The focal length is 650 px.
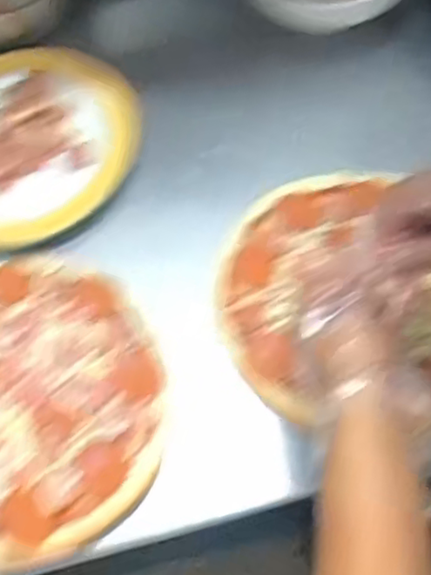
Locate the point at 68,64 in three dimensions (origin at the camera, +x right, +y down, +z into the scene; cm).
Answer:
(-15.9, -24.1, 69.2)

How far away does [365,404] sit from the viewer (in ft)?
1.254

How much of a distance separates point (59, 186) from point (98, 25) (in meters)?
0.303

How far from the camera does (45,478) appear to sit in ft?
1.726

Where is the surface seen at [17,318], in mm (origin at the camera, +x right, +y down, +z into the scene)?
(-178, 28, 584)

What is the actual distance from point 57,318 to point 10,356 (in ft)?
0.169

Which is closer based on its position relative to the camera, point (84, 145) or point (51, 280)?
point (51, 280)

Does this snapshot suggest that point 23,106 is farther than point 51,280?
Yes

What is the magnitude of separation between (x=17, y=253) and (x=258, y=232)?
0.233 meters

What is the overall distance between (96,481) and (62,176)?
0.315 m

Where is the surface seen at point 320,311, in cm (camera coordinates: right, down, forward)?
(6.9, 1.5, 43.4)

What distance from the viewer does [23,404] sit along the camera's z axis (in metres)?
0.551

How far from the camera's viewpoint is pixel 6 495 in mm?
521

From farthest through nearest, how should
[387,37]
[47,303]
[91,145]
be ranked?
[387,37], [91,145], [47,303]

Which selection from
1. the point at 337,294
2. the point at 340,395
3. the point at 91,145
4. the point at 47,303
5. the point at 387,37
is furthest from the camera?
the point at 387,37

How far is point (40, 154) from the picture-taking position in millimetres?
680

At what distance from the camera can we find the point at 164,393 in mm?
566

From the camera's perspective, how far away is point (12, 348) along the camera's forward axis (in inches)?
22.56

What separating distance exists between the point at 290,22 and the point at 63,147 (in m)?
0.285

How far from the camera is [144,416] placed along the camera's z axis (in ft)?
1.812

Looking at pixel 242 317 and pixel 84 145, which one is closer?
pixel 242 317

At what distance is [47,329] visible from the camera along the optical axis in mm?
579

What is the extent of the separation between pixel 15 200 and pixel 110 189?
101 mm
